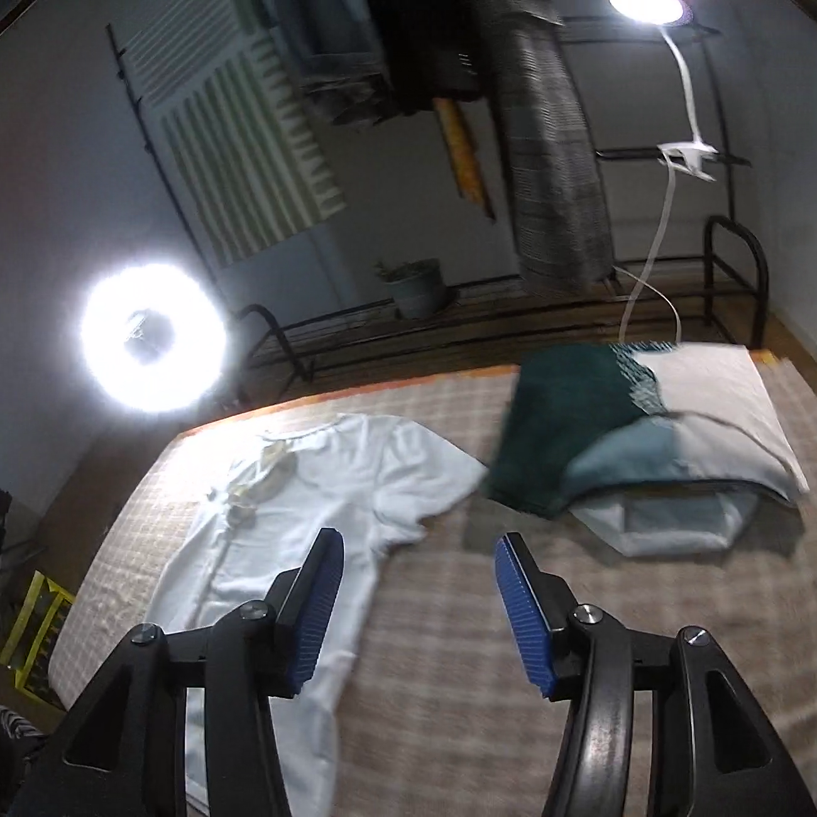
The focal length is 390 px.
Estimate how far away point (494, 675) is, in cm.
23.6
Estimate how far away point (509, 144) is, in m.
0.475
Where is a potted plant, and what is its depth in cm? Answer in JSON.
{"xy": [417, 286], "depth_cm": 87.0}
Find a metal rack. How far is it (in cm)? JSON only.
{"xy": [537, 308], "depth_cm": 80.7}
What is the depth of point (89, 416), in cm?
197.5
